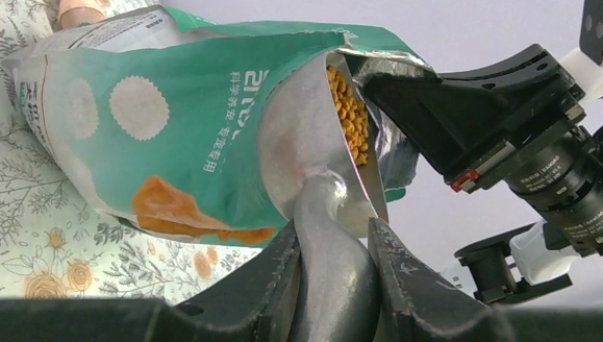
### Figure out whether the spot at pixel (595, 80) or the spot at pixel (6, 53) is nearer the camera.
the spot at pixel (595, 80)

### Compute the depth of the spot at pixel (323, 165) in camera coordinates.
0.156m

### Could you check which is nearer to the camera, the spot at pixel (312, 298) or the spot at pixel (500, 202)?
the spot at pixel (312, 298)

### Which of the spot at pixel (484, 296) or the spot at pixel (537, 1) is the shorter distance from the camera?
the spot at pixel (484, 296)

